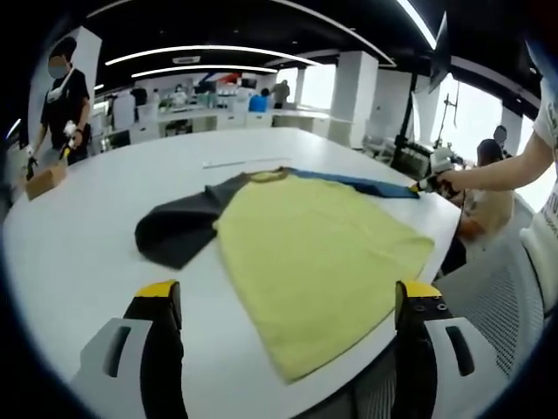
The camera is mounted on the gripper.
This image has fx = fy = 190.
From where the picture was taken, the spot at x=388, y=340 is about 151 millimetres away.
The photo places the spot at x=275, y=316 at a depth of 180 millimetres.
Weighing the spot at x=263, y=118 against the spot at x=140, y=278 for camera distance, the nearer is the spot at x=140, y=278.
Seen from the camera, the spot at x=342, y=316 lies at a depth of 184 millimetres.
Comparing the spot at x=441, y=262 and the spot at x=135, y=145, the smaller distance from the camera belongs to the spot at x=441, y=262.
The spot at x=388, y=340 and the spot at x=140, y=278 are 328 millimetres apart.
